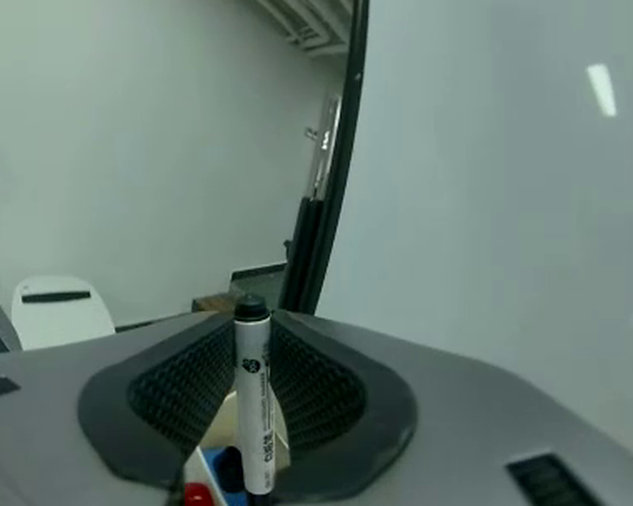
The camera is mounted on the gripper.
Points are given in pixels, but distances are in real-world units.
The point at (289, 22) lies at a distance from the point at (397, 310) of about 91.7in.
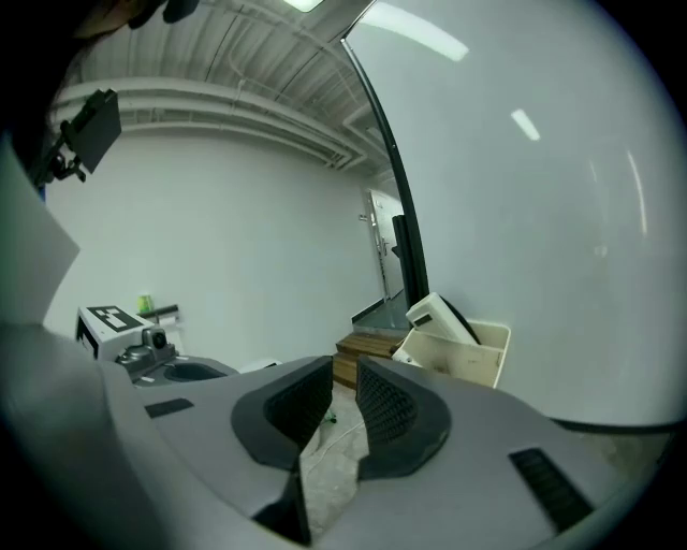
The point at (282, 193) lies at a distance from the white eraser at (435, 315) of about 69.5in.
